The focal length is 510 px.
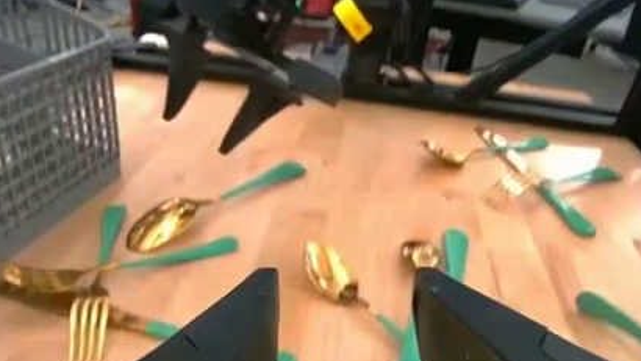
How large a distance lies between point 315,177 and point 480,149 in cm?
21.7

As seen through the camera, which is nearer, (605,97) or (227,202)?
(227,202)

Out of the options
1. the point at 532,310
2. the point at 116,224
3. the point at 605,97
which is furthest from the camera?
the point at 605,97

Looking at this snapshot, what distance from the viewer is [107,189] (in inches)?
17.67

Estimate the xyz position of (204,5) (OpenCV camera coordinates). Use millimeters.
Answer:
(-79, -118, 347)

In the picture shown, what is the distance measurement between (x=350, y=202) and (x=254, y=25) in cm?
18.8

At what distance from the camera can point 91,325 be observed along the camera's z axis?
30.7 centimetres

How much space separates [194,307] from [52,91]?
19.5 cm

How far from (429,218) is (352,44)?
0.309 meters

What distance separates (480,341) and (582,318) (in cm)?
35.0

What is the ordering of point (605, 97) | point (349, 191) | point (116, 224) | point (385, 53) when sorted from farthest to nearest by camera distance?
point (605, 97)
point (385, 53)
point (349, 191)
point (116, 224)

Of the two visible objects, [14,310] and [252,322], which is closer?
[252,322]

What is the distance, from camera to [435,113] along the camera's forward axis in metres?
0.682

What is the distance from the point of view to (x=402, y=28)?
0.657 m

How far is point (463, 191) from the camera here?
1.682 feet

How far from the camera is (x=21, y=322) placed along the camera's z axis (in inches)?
12.23

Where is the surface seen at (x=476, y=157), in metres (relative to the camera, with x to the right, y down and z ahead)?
(0.175, -0.026, 0.582)

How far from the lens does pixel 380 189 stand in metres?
0.499

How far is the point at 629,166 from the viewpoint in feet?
1.980

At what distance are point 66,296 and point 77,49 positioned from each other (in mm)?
185

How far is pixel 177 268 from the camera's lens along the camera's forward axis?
371mm

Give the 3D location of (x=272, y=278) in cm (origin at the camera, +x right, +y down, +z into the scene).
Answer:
(-1.0, 2.0, 10.0)

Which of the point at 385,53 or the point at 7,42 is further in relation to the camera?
the point at 385,53
